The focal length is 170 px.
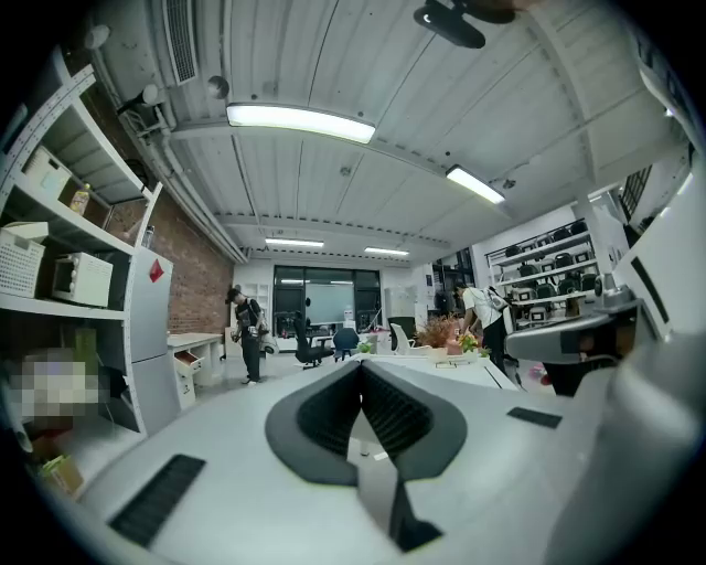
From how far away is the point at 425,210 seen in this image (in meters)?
2.841

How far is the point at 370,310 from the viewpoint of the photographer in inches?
196.21

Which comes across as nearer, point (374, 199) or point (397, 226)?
point (374, 199)

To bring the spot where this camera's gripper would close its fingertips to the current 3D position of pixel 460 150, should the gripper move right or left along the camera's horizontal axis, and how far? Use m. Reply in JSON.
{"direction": "right", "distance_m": 1.231}

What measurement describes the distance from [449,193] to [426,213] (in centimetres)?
63.7

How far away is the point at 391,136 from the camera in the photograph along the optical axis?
1455 mm

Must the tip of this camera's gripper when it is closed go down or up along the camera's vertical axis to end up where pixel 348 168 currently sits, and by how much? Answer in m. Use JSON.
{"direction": "up", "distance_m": 1.490}

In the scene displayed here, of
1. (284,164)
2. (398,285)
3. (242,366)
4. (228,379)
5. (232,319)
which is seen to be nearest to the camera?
(284,164)

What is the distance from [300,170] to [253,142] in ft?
2.209

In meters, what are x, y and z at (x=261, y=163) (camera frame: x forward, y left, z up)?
(1.669, 1.189, 1.448)

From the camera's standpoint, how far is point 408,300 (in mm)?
5157

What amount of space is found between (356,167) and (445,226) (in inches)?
97.42

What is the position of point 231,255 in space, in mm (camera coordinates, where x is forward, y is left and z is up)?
(3544, 3128, 609)

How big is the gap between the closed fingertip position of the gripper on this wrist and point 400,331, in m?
2.238

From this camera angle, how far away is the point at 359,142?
1.330 m

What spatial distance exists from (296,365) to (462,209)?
175.92 inches

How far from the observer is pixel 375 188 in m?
2.303

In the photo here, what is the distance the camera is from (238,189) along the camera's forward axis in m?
2.007

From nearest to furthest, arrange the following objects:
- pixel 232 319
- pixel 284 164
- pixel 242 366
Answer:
pixel 284 164, pixel 242 366, pixel 232 319

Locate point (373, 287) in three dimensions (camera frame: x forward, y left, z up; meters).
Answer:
(5.140, -0.487, -0.229)

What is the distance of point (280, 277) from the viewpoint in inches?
174.51

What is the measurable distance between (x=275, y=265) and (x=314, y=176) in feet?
10.318

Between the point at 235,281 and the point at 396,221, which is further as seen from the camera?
the point at 235,281

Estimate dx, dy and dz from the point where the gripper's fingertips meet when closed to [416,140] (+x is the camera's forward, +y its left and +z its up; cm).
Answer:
(137.4, -64.3, 160.3)

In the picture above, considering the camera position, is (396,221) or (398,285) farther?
(398,285)

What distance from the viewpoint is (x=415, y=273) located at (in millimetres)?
5458

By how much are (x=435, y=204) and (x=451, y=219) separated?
69.0 cm
